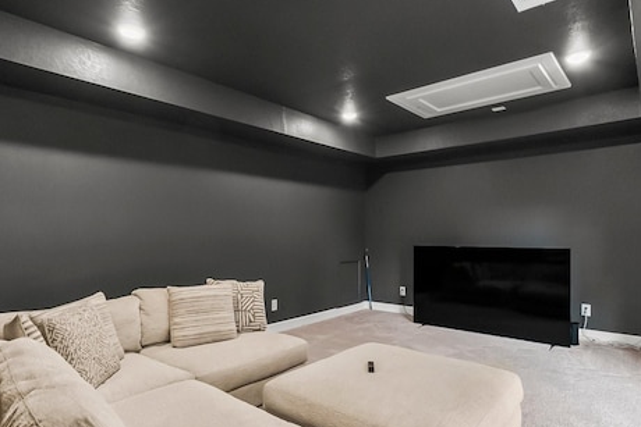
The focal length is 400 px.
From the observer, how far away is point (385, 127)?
16.9 feet

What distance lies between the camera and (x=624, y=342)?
414 centimetres

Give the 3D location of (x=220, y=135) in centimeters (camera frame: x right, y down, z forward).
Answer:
(-107, -84, 444)

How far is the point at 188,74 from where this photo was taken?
353cm

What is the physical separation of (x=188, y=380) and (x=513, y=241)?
424cm

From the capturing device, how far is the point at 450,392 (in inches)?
77.5

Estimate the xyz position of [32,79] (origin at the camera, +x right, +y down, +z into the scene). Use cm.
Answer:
(-201, -94, 293)

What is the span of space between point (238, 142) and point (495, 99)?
2753 millimetres

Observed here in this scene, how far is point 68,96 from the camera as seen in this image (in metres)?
3.30

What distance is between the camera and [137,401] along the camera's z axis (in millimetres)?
1892

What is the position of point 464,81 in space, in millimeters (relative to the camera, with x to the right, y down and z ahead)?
(1283, -1171, 3561)

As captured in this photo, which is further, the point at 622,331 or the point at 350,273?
the point at 350,273

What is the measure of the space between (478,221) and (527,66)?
98.2 inches

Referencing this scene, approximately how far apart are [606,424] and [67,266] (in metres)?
3.98

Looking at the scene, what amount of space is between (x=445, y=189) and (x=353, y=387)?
409 cm

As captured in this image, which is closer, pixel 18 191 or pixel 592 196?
pixel 18 191

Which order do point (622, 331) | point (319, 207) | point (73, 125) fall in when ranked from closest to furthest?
point (73, 125) → point (622, 331) → point (319, 207)

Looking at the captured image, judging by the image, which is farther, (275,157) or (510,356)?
(275,157)

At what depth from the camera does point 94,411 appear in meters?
1.01

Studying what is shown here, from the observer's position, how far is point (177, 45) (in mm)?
2973

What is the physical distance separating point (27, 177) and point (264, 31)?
2.09 metres

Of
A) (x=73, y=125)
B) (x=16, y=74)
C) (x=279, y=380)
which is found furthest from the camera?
(x=73, y=125)

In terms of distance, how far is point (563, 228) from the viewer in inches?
182
